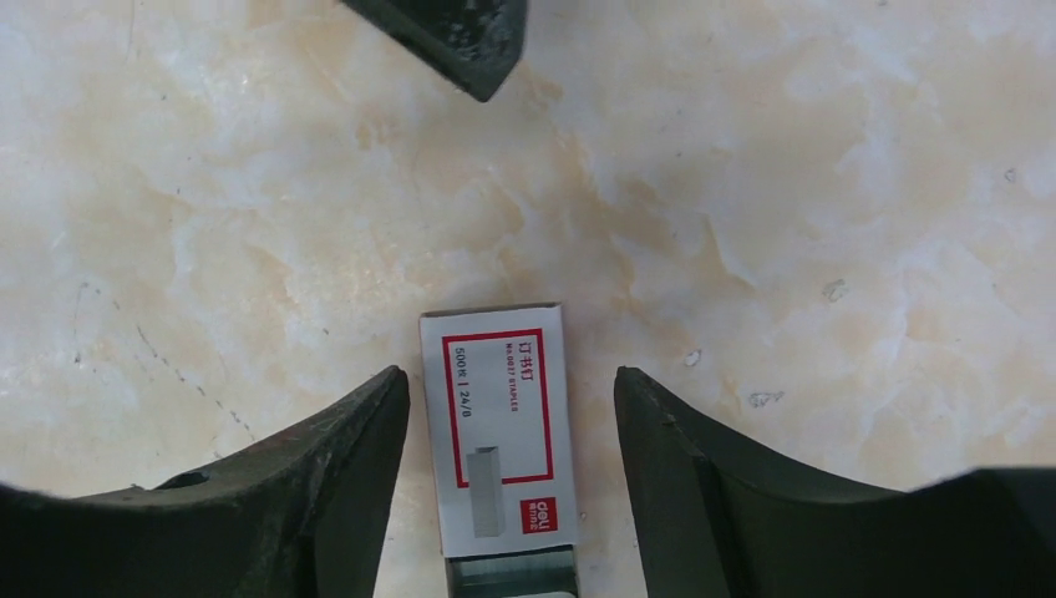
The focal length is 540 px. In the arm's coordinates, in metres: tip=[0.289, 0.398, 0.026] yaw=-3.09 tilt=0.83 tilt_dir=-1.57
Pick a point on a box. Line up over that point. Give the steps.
Box: at (493, 349)
Going straight down, the gripper lands at: (514, 376)
Gap right in the image ≈ -0.006 m
Gap up in the image ≈ 0.008 m
Image right, in the arm's axes = (cos(yaw), sin(yaw)) = (cos(-3.09), sin(-3.09)) = (-0.999, -0.052)
Image up, in the arm's axes = (-sin(yaw), cos(yaw)) = (0.052, -0.999)
Move = gap right × image right + gap up × image up = -0.006 × (-0.999, -0.052) + 0.008 × (0.052, -0.999) = (0.006, -0.008) m
Target = tip + move = (0.289, 0.398) + (0.006, -0.008) = (0.295, 0.390) m
Distance to move = √(0.006² + (-0.008)²) = 0.010 m
Already lined up (within 0.02 m)? 0.010 < 0.02, so yes
